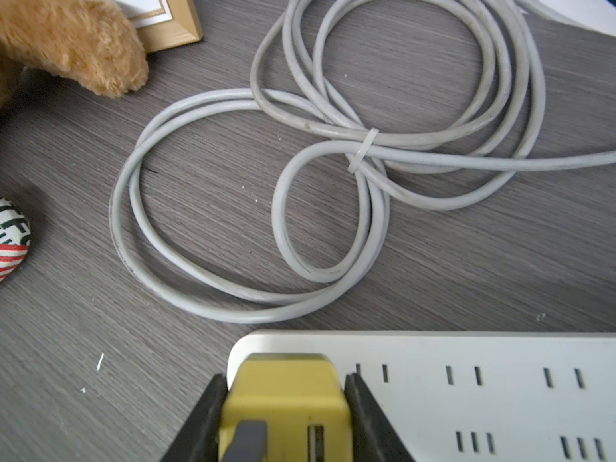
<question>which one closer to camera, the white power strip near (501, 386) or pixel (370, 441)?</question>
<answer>Pixel (370, 441) is nearer.</answer>
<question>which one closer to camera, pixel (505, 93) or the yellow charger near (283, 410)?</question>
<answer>The yellow charger near (283, 410) is nearer.</answer>
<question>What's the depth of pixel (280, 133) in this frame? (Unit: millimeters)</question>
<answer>Looks like 201mm.</answer>
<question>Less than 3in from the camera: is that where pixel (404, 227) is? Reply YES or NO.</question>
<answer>NO.</answer>
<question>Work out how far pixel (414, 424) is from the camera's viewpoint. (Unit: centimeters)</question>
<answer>Roughly 12.1cm from the viewpoint.</answer>
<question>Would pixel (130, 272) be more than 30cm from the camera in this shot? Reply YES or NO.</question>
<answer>NO.</answer>
